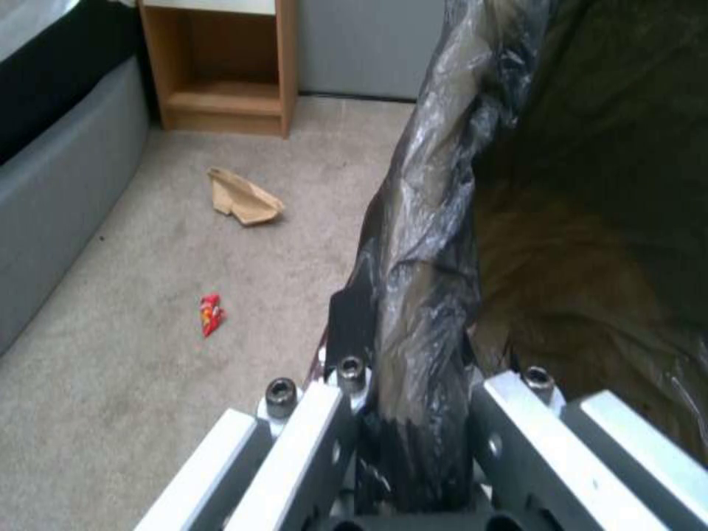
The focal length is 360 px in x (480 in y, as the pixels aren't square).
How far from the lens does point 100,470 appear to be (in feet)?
1.58

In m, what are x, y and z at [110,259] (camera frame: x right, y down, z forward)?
(-0.482, -0.020, 0.720)

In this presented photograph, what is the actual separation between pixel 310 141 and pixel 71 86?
0.57 m

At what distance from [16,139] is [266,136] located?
0.58 meters

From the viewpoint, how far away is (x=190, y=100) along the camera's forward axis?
1.06 meters

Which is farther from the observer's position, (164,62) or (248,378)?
(164,62)

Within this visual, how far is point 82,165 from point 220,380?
0.45m

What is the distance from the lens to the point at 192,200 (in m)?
0.86

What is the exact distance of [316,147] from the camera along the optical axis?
1054 millimetres

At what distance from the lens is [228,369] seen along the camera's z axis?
58.9 centimetres

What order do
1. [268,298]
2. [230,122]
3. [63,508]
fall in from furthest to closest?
[230,122] → [268,298] → [63,508]

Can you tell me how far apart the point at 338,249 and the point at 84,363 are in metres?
0.47

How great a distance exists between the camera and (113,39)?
81.8 centimetres

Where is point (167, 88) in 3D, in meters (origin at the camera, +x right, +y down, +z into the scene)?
(-0.527, -0.396, 1.031)

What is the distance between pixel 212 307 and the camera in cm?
65.5

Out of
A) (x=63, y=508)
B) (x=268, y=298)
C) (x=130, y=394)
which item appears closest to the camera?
(x=63, y=508)

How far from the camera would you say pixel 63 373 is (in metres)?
0.56

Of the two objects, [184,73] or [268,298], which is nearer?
[268,298]

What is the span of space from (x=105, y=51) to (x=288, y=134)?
46.6 centimetres

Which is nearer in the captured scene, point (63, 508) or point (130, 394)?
point (63, 508)

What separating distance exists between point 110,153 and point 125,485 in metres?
0.58

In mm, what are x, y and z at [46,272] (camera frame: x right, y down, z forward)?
(-543, -1, 641)

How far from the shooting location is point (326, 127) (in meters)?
1.13
